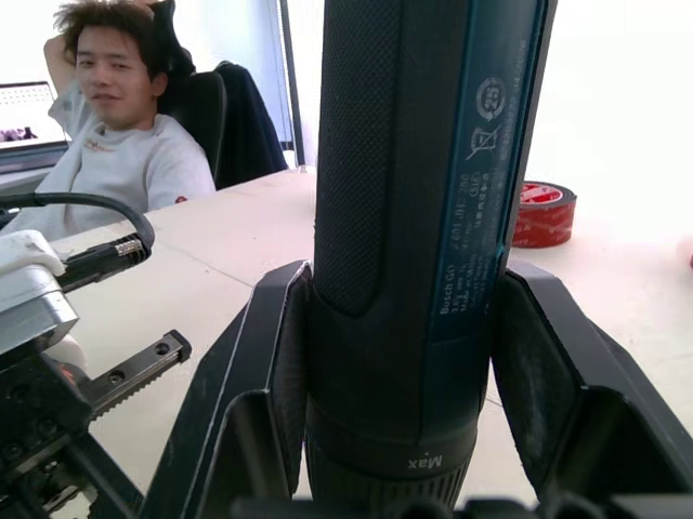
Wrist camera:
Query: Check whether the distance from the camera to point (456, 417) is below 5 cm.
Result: no
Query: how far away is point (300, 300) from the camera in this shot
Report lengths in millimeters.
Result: 80 mm
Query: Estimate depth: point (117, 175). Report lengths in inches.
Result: 35.7 in
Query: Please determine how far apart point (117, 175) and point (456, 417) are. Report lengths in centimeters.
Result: 99.5 cm
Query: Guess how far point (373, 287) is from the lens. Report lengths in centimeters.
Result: 6.9 cm
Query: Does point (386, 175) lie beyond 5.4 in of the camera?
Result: no
